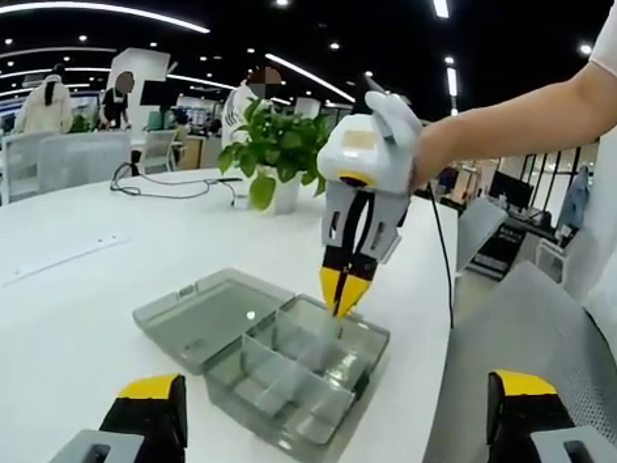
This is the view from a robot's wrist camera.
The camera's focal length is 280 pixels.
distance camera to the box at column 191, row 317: 270 mm
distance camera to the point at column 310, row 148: 685 mm
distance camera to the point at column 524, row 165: 3819 mm
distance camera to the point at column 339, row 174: 207 mm
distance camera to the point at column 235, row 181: 1075 mm
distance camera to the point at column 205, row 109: 4893 mm
